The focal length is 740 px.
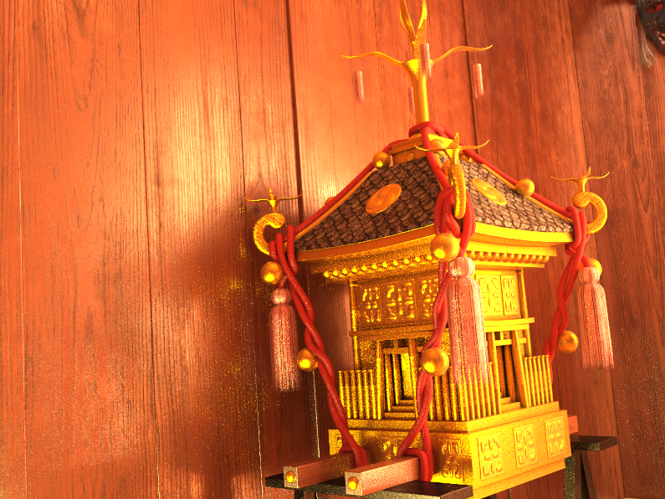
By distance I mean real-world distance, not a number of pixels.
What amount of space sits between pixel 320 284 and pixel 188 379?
44 centimetres

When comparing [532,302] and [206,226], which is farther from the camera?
[532,302]

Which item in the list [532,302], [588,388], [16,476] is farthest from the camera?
[588,388]

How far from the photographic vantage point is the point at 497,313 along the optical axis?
159 centimetres

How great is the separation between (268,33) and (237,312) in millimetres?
707

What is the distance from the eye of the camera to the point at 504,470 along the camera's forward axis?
4.73ft

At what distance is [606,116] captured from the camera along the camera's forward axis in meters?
2.97

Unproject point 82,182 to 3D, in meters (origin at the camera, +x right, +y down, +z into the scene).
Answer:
(-0.48, -0.13, 1.44)

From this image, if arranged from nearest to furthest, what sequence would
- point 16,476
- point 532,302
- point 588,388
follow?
point 16,476 → point 532,302 → point 588,388

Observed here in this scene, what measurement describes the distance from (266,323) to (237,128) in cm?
46

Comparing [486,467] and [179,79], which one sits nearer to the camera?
[486,467]

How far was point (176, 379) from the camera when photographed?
1.53 m

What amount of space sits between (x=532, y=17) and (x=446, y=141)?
1.43 metres

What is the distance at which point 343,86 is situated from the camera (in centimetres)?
202

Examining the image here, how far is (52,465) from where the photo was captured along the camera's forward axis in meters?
1.33

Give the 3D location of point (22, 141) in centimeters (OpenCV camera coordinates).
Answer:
(-57, -20, 137)

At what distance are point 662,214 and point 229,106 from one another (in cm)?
185

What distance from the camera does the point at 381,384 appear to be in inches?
61.6

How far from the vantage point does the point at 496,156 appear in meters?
2.51

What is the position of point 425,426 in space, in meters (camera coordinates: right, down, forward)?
(0.18, 0.34, 1.40)

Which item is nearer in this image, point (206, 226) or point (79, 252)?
point (79, 252)

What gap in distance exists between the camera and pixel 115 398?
1430 millimetres

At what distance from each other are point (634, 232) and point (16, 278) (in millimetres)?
2333
